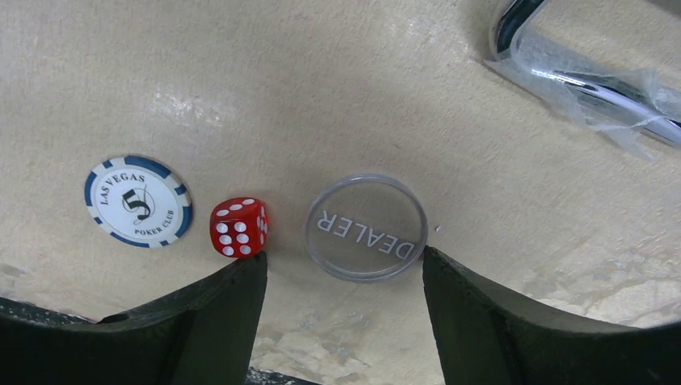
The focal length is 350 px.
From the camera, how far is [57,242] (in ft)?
0.478

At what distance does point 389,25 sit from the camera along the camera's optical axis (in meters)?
0.111

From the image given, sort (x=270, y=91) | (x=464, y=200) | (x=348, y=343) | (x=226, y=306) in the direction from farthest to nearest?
(x=348, y=343) > (x=464, y=200) > (x=270, y=91) > (x=226, y=306)

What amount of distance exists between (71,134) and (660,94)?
203 millimetres

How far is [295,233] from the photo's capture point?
14.6cm

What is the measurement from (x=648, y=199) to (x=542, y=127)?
0.061 m

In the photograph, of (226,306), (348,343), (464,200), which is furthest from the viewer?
(348,343)

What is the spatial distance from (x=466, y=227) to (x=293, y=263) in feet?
0.249

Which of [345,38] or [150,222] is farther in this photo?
[150,222]

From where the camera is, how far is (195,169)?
0.433 feet

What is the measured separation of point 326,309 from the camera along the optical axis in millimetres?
166

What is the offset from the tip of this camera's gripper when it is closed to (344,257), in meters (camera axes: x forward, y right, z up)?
(0.004, 0.001, 0.000)

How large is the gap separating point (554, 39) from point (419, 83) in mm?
46

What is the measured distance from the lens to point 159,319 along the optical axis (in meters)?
0.070

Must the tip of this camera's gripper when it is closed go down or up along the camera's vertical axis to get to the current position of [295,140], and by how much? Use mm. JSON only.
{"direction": "up", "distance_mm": 47}

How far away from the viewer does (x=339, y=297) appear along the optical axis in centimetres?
16.3

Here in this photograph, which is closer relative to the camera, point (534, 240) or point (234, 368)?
point (234, 368)

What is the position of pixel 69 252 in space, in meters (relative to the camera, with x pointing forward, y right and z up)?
(0.148, -0.119, -0.024)

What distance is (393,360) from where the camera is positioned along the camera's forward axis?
18.4 cm

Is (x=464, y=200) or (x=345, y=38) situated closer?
(x=345, y=38)

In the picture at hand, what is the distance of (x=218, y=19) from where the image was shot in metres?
0.109

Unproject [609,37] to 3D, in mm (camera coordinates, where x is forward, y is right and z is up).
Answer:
(113, 87, 53)

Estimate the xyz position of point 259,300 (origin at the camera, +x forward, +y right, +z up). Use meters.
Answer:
(0.135, -0.034, -0.040)

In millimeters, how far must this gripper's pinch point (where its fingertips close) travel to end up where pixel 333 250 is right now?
6

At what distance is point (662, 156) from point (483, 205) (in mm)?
70

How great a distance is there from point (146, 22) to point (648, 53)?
0.165 metres

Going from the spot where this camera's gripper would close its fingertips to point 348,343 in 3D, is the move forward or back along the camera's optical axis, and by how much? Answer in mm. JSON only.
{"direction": "forward", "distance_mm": 29}
